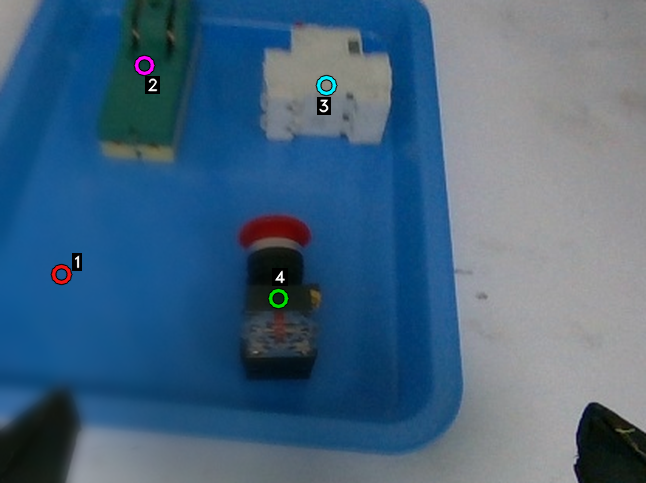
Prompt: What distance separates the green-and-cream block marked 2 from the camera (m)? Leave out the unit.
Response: 0.388

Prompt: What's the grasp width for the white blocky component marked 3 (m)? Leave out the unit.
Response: 0.077

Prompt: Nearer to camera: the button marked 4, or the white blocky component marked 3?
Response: button

